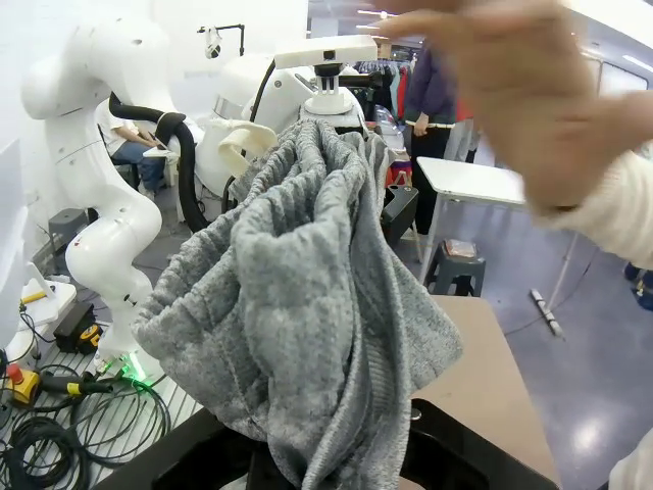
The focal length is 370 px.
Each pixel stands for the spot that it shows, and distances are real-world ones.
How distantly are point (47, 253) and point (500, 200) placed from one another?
300.7 cm

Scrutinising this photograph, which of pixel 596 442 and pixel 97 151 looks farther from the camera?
pixel 596 442

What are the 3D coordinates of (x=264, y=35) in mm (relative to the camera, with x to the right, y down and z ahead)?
(-631, -2266, 3308)

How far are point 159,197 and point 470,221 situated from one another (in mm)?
3116

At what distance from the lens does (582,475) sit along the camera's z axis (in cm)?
115.1

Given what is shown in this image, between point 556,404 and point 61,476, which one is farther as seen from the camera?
point 556,404

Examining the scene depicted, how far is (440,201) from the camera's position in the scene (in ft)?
6.274

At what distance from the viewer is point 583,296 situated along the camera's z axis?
2.360 meters

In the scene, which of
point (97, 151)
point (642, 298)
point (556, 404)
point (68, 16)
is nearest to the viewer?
point (97, 151)

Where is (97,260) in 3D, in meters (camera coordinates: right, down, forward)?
(-0.401, 0.008, 0.566)

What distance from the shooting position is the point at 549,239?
3214 mm

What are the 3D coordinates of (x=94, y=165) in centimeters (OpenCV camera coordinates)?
(-41.9, -16.3, 56.6)

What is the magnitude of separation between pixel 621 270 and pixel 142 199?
3.770 m

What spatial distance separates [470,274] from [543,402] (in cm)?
83.6

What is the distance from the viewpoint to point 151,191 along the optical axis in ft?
9.033

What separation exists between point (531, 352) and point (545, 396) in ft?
1.119

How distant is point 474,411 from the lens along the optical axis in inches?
22.45

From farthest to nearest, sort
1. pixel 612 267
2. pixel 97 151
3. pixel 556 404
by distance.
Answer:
pixel 612 267 → pixel 556 404 → pixel 97 151

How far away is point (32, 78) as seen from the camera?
0.394 meters

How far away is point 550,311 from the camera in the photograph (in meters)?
2.156

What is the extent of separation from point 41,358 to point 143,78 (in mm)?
787

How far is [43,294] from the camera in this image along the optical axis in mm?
868

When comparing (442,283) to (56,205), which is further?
(56,205)
